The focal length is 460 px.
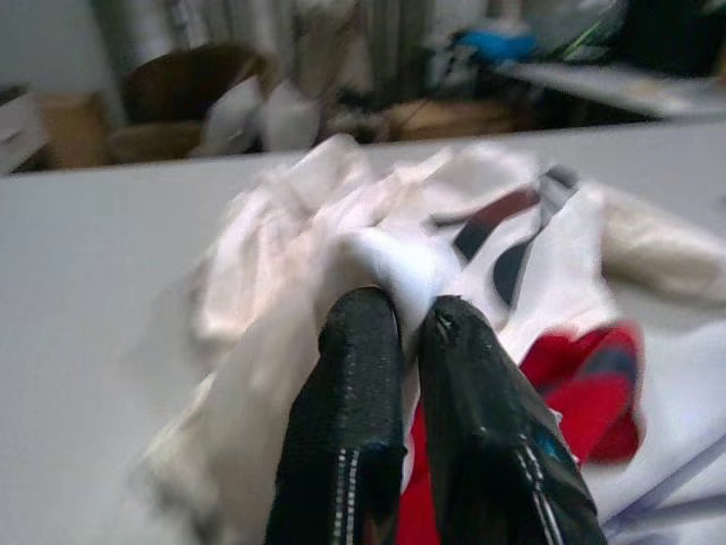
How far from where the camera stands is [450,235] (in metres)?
0.387

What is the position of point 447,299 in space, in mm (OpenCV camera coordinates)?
(16, 5, 90)

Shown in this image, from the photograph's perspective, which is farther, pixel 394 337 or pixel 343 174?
pixel 343 174

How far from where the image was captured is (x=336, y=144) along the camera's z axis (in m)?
0.465

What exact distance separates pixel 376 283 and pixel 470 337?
0.023 metres

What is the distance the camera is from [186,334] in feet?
1.225

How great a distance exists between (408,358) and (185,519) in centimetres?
21.8

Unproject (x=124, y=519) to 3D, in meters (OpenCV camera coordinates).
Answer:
(-0.127, 0.131, 0.243)

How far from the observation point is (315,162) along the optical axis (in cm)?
45.7

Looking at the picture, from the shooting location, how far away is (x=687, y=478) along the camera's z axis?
0.876ft

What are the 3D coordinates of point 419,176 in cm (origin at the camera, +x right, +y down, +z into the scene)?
(5.0, -9.0, 44.8)

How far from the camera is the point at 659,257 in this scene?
0.420 meters

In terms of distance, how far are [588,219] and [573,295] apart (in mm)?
96

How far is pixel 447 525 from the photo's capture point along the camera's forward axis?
6.7 centimetres

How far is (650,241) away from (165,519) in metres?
0.430

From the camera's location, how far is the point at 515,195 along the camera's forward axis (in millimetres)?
397

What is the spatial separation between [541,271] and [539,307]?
37mm

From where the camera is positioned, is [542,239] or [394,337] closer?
[394,337]

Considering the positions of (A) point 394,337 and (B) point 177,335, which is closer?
(A) point 394,337

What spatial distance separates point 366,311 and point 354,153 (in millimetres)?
404

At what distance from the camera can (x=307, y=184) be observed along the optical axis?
0.448 m
